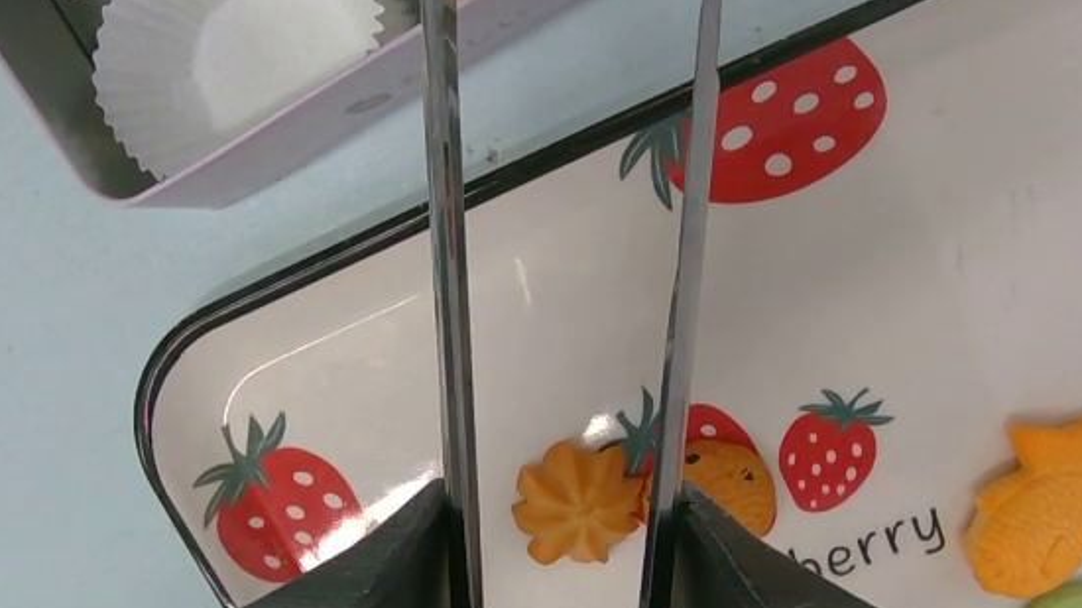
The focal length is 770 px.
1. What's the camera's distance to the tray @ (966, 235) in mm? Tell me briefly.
Depth: 237 mm.
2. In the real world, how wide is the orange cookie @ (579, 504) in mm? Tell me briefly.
Somewhere near 39 mm.
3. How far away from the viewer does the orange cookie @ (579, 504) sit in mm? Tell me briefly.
The camera is 249 mm from the orange cookie @ (579, 504).
